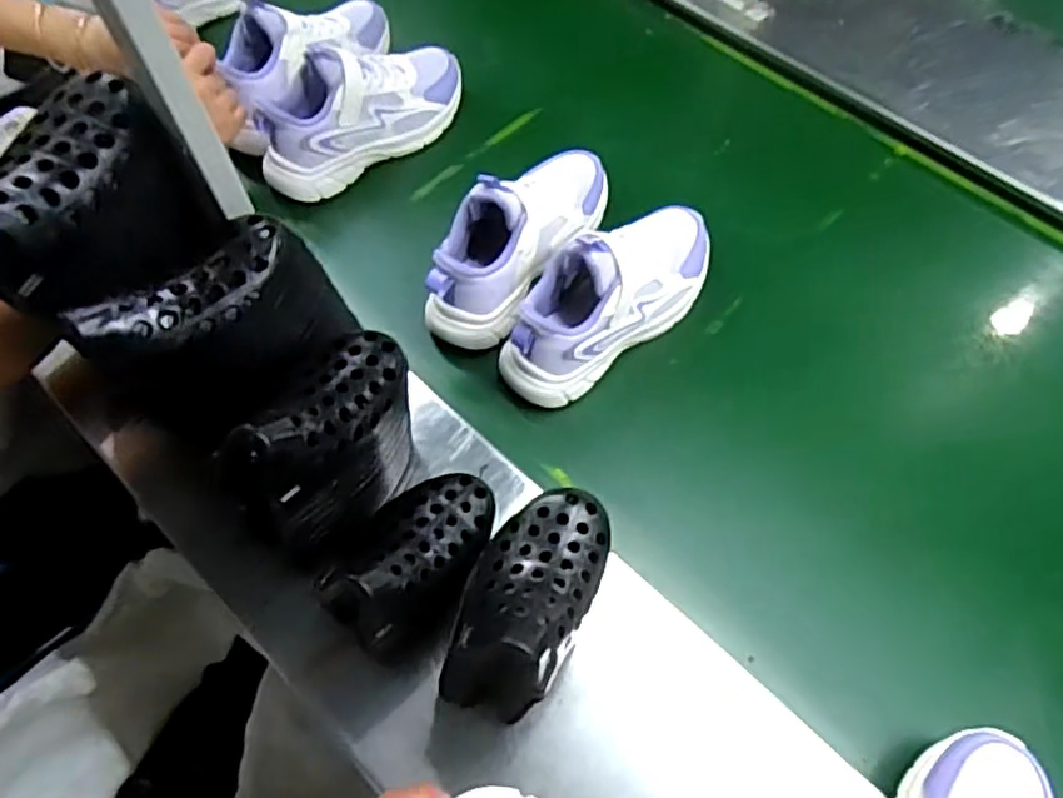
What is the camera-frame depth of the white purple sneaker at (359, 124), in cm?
79.7
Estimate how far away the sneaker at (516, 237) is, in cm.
70.4
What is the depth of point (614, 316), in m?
0.627
